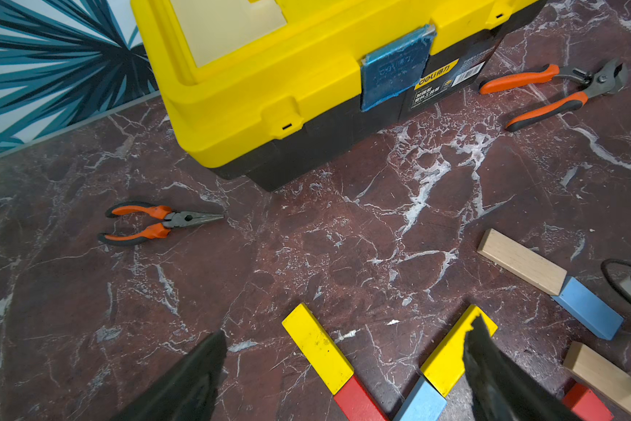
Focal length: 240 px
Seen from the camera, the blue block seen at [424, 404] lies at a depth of 25.1 cm.
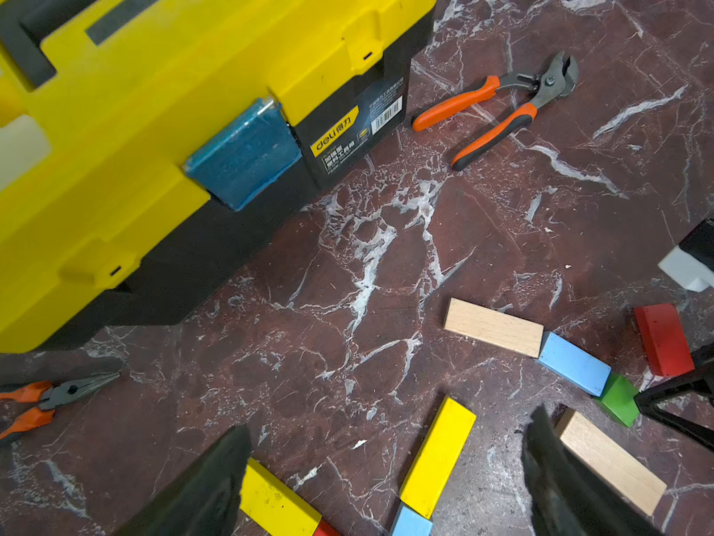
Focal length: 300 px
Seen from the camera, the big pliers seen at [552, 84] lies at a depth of 33.8 cm.
